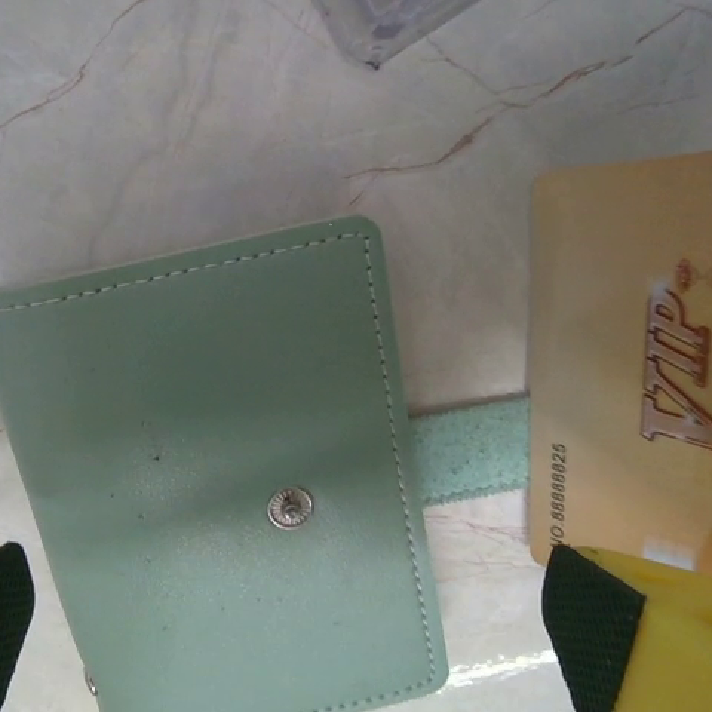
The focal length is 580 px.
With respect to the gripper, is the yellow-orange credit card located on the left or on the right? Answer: Right.
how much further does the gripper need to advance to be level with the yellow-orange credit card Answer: 2.5 cm.
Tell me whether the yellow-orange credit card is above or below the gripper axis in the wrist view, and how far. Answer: 3.0 cm up.
